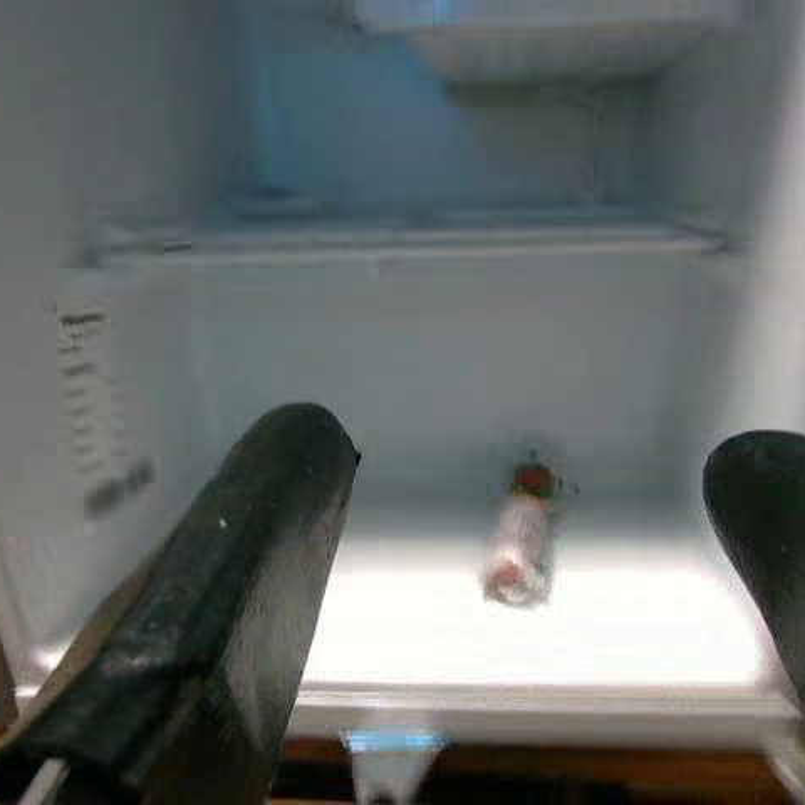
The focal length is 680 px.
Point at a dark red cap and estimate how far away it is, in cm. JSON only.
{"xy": [534, 480], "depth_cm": 44.1}
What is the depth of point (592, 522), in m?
0.431
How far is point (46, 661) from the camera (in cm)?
32.8
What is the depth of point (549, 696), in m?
0.311
